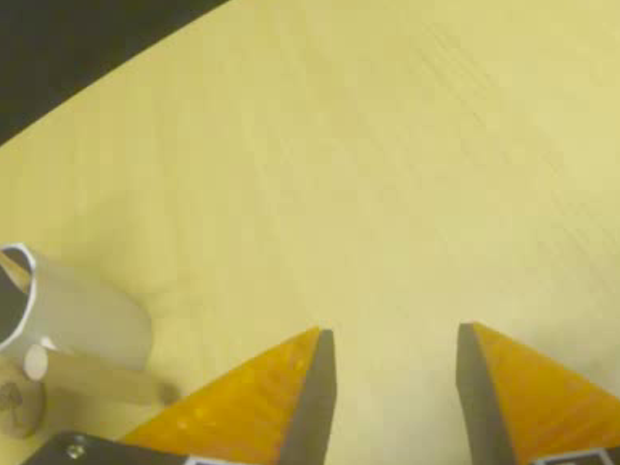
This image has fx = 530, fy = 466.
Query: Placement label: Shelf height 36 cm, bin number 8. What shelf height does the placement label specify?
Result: The label specifies a shelf height of 36 cm.
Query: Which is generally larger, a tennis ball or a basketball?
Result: A basketball
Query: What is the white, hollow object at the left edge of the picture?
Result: A white cup
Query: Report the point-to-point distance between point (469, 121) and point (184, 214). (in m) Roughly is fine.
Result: Straight-line distance, point (469, 121) to point (184, 214): 0.21 m.
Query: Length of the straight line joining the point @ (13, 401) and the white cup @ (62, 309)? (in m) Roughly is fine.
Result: The segment joining the point @ (13, 401) and the white cup @ (62, 309) has a length of 0.16 m.
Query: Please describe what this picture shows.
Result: A gripper with two orange-sided fingers is positioned over a pale wooden surface, with a white cup and some wooden items at the left.
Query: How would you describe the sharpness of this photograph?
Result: Soft and somewhat blurry
